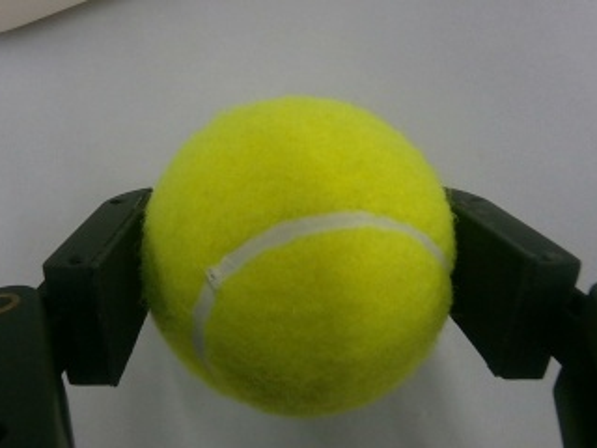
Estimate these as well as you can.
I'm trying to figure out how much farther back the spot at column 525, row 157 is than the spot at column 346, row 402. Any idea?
2.5 inches
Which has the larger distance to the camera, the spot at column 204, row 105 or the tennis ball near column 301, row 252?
The spot at column 204, row 105
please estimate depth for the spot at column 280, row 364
2.8 inches
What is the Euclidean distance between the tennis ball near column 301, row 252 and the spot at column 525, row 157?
4.2 inches
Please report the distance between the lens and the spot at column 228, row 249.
2.7 inches
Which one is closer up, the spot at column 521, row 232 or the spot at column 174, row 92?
The spot at column 521, row 232
